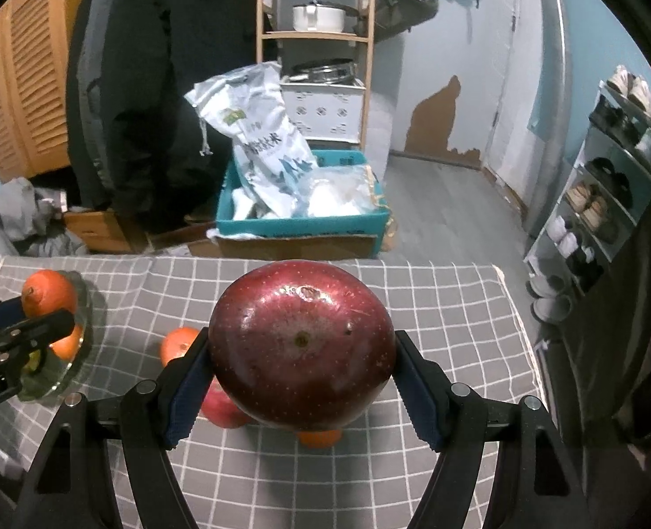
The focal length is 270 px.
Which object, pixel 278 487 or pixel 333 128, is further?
pixel 333 128

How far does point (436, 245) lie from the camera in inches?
40.83

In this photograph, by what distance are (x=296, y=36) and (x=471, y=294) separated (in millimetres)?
709

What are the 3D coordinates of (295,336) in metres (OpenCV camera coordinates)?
(-0.009, 0.022, 0.083)

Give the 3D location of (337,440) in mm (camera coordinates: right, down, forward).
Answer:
(17, 194, 258)

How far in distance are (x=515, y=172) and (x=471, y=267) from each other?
1413 millimetres

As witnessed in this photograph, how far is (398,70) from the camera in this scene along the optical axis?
82.0 cm

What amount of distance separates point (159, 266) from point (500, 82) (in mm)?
1887

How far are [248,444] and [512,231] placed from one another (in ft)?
4.705

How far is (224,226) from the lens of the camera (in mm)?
505

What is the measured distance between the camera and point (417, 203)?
4.039ft

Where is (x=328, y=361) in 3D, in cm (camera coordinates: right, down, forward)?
(0.1, 3.0, 8.1)

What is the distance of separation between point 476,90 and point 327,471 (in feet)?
5.973

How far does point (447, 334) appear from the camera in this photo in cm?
35.0

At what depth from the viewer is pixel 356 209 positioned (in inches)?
21.95

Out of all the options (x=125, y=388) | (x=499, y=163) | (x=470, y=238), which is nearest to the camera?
(x=125, y=388)

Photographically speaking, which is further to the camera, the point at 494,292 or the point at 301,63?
the point at 301,63

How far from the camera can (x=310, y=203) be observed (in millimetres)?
555

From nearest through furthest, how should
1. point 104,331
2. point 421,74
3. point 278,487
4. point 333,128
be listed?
1. point 278,487
2. point 104,331
3. point 333,128
4. point 421,74

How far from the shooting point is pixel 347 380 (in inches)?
3.19

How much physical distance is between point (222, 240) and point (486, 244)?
1069 millimetres

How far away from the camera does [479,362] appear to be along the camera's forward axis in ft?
1.021

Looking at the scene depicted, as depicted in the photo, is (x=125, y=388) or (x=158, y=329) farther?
(x=158, y=329)
